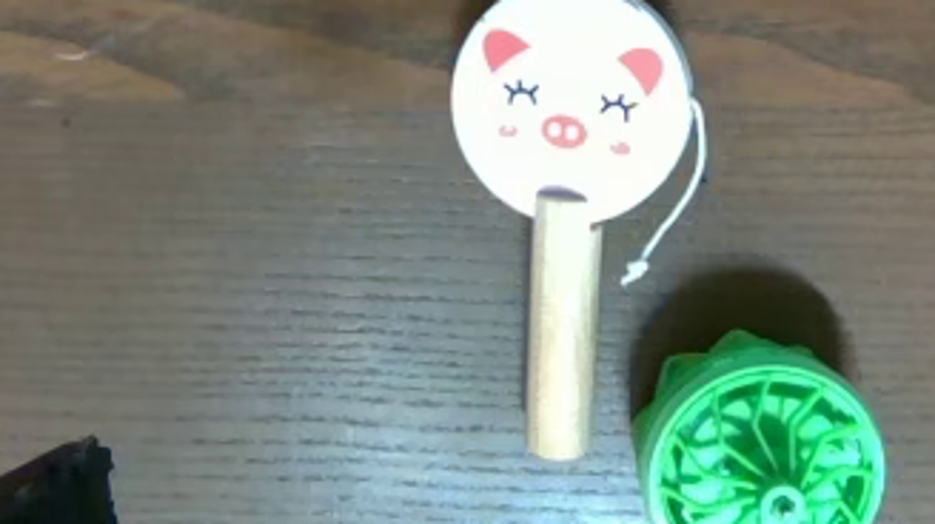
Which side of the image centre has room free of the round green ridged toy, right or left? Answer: left
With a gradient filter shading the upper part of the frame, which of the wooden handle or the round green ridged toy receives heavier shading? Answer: the wooden handle
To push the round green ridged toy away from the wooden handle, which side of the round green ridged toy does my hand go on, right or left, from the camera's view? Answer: left
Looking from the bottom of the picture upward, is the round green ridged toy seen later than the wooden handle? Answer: no
